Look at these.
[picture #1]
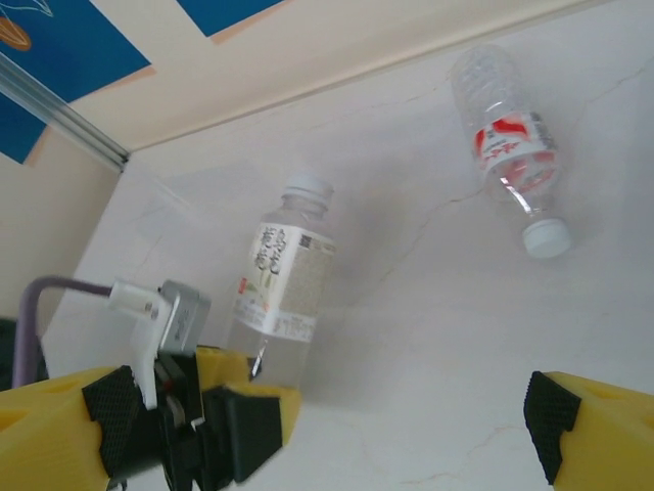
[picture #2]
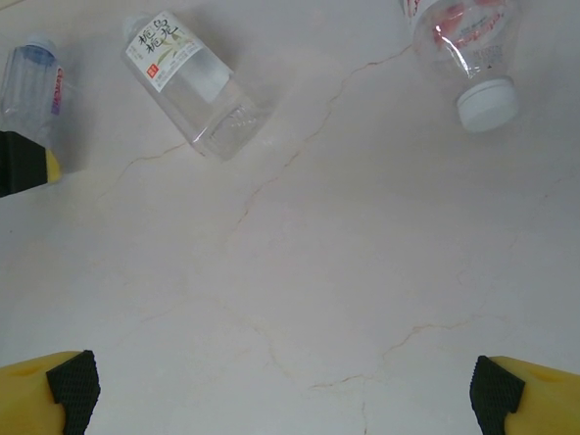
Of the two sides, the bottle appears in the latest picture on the left.
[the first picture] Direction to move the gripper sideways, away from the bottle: left.
